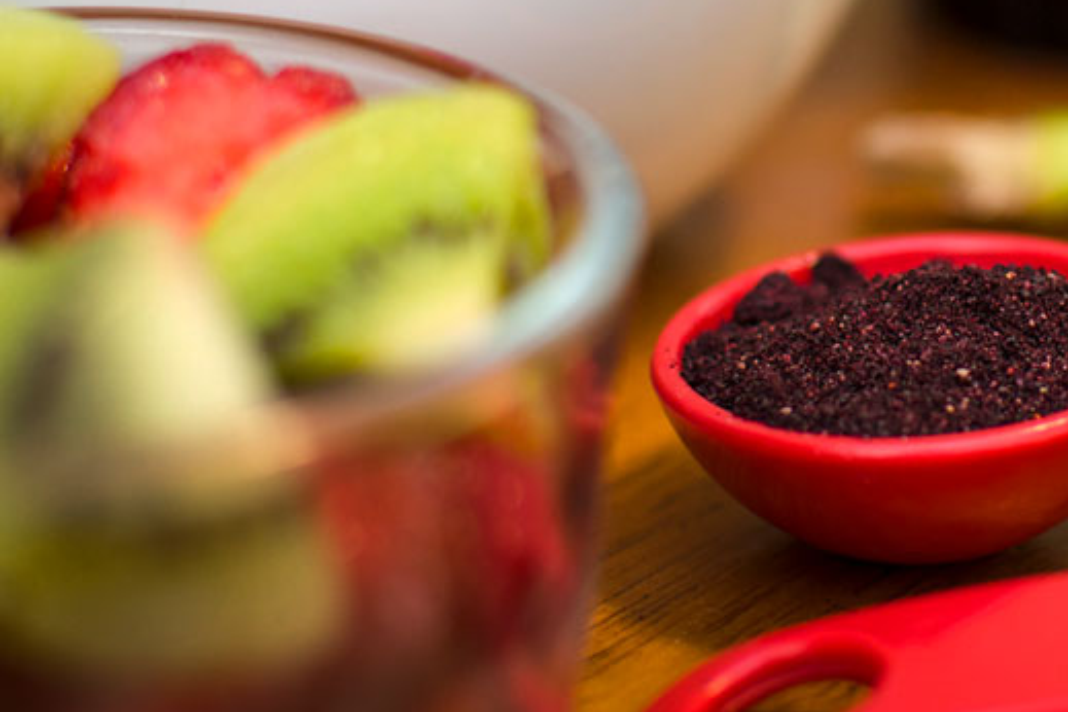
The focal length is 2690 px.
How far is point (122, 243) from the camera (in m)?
0.22
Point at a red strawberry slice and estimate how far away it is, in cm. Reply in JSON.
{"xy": [190, 134], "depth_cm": 26.5}
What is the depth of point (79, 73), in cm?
27.0
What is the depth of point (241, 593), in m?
0.22
